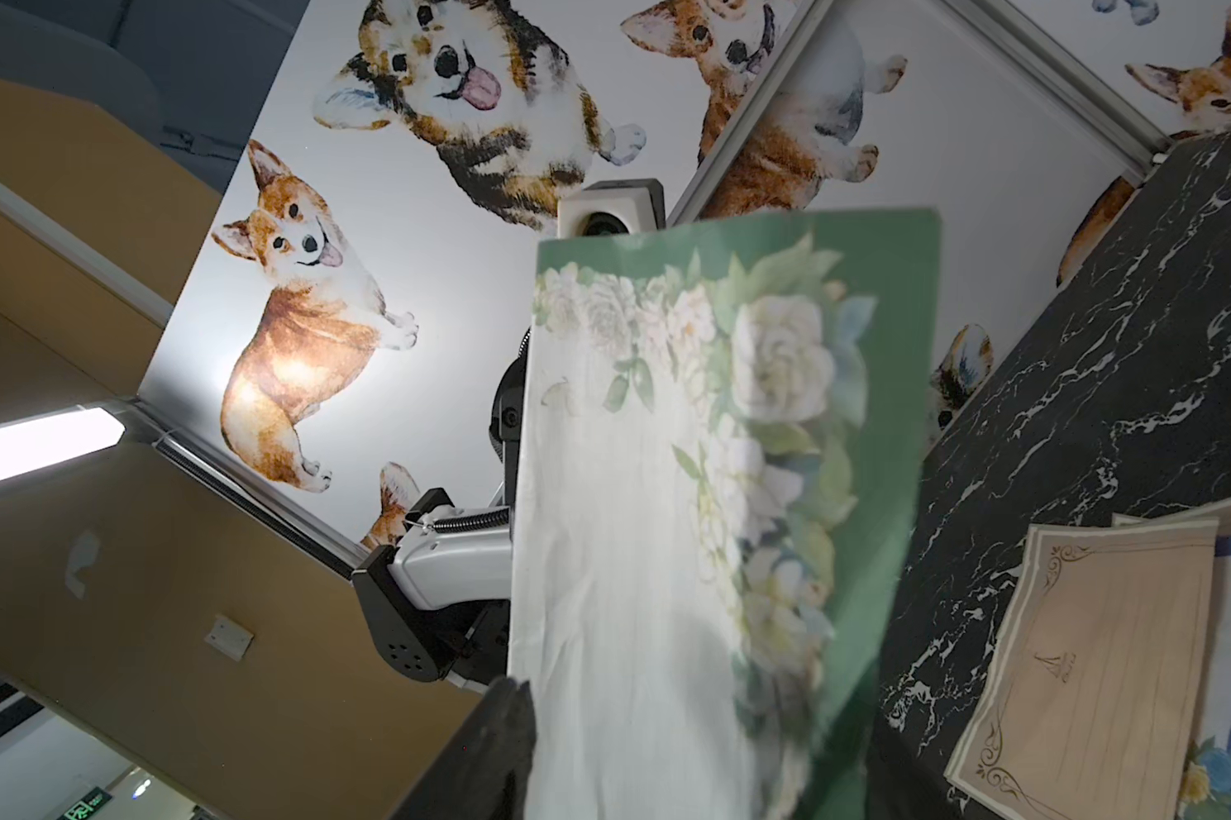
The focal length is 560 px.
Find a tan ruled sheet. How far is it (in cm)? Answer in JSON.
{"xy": [1066, 759], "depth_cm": 33.1}
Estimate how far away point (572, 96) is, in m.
0.696
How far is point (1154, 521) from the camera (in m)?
0.370
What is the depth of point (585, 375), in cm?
11.3
